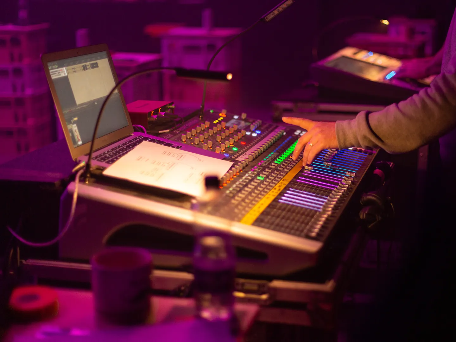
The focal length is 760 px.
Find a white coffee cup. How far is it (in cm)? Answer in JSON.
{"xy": [122, 284], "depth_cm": 117.0}
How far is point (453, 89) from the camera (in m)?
1.44
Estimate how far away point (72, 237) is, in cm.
135.4
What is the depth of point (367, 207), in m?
1.49
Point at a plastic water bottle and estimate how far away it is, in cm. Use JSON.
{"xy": [213, 272], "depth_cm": 118.1}
